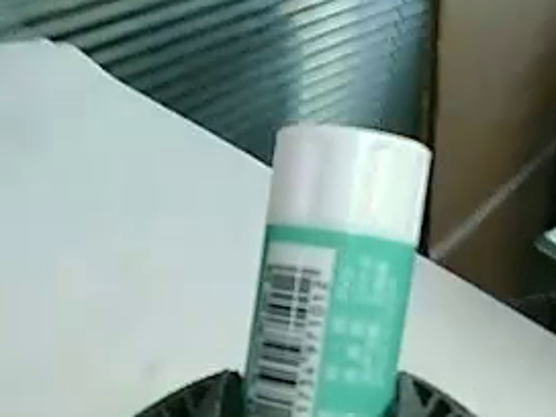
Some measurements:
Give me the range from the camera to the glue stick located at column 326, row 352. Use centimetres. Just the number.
12.9
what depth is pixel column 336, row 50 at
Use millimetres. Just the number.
1196
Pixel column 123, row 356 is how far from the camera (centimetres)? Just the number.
53.7
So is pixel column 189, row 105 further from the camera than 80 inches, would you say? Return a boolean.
False
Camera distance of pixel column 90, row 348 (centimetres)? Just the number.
54.2
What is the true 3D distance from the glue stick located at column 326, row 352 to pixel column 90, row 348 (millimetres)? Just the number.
433
